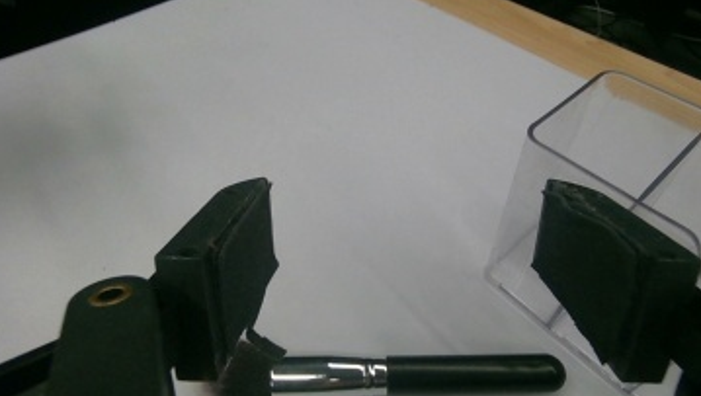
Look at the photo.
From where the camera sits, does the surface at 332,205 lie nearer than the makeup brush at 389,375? Nope
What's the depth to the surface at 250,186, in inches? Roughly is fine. About 4 in
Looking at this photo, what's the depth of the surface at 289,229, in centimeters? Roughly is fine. About 26 cm
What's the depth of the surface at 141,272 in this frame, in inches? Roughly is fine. About 10 in
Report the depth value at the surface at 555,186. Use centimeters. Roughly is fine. About 9 cm
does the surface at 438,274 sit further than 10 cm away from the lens Yep
